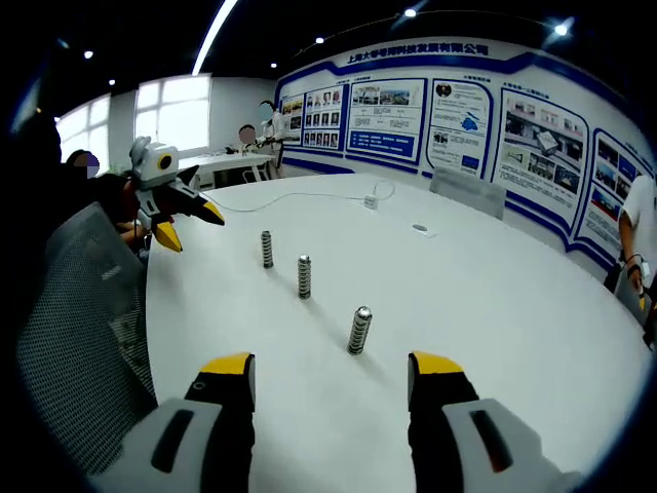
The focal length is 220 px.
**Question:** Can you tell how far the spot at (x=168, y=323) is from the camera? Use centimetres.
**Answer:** 20.3

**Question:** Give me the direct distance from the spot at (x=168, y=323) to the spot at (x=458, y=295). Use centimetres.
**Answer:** 41.6

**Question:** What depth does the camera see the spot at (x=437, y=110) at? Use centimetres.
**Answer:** 167.6

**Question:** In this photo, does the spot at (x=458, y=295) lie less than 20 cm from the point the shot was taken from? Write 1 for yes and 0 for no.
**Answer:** 0

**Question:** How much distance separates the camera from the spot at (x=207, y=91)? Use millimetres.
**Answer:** 2863

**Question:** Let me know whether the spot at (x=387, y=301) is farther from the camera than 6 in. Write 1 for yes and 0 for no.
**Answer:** 1

